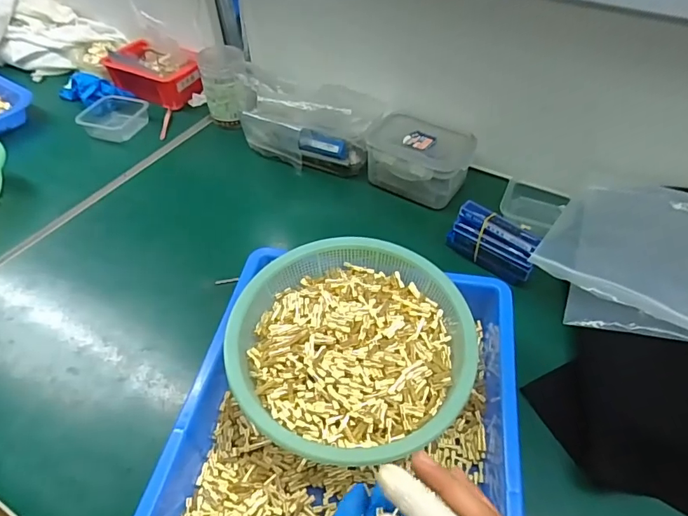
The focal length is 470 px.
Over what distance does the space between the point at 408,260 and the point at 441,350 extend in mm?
83

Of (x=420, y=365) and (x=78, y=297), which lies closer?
(x=420, y=365)

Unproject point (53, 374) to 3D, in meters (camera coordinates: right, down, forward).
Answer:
(-0.265, 0.106, 0.432)

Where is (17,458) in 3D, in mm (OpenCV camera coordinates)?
(-265, 163, 386)

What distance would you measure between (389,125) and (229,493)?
0.448 m

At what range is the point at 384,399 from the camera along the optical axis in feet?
1.080

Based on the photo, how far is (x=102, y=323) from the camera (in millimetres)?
471

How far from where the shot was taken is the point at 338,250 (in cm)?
42.4

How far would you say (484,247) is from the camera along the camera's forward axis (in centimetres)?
49.5

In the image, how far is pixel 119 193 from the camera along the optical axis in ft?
1.965

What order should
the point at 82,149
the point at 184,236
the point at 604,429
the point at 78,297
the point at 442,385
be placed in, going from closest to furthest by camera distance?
the point at 442,385 → the point at 604,429 → the point at 78,297 → the point at 184,236 → the point at 82,149

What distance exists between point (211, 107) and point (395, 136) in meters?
0.294

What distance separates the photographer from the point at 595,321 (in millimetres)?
411

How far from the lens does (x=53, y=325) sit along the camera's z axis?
0.467 m

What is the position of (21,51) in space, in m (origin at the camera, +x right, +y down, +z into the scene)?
(-0.564, -0.362, 0.831)

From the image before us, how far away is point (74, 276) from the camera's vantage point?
1.678ft

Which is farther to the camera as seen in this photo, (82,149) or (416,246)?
(82,149)

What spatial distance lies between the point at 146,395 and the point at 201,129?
0.423m

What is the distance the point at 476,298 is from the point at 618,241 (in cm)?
16.0

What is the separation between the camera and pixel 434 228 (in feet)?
1.925

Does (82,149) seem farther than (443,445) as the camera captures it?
Yes

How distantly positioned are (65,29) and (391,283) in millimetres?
801

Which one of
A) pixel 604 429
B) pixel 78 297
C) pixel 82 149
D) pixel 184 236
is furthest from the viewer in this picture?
pixel 82 149
